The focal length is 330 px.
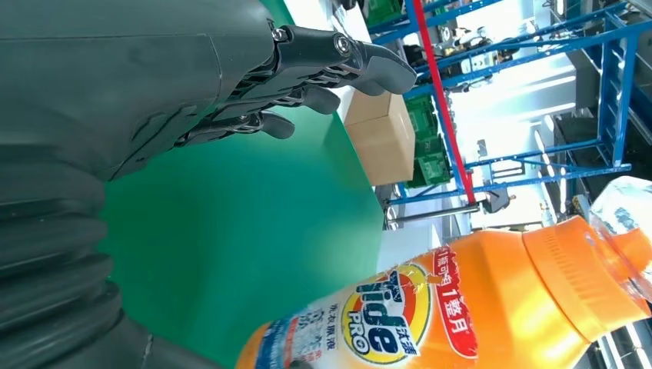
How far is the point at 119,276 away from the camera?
27.1 centimetres
